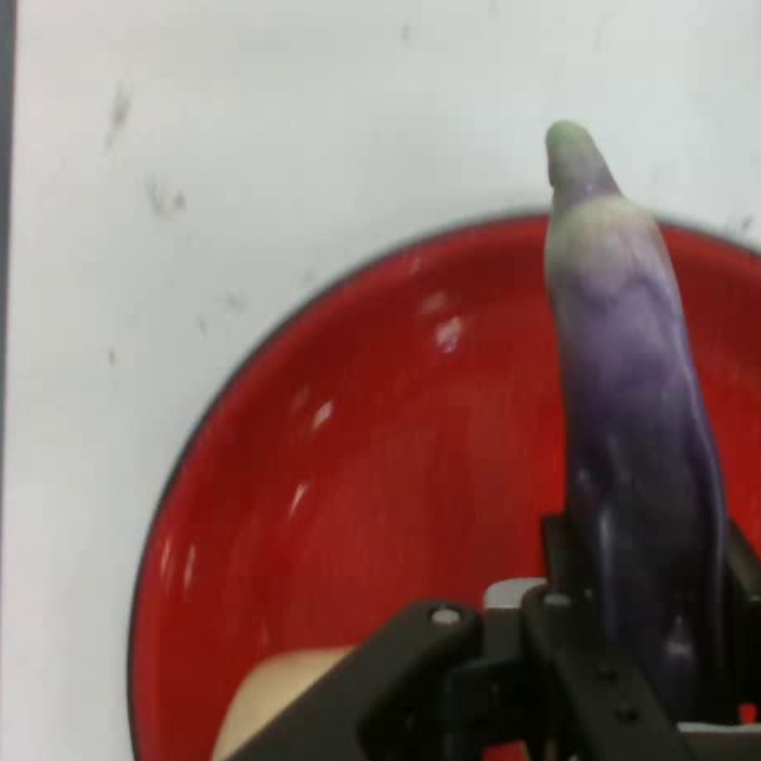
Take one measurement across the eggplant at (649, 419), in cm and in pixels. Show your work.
Physical span ≈ 2.2 cm
Opposite edges: (567, 427), (706, 415)
Span in pixels = √((706 - 567)² + (427 - 415)²) = 140 px
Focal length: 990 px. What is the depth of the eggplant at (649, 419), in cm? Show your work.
Depth = focal length · physical span / span in pixels = 990 · 2.2 / 140 = 15.6 cm
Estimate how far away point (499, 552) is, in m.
0.302
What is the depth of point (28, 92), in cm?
35.6
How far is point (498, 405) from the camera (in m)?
0.307
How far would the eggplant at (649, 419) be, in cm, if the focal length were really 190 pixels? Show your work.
Depth = focal length · physical span / span in pixels = 190 · 2.2 / 140 = 3.0 cm
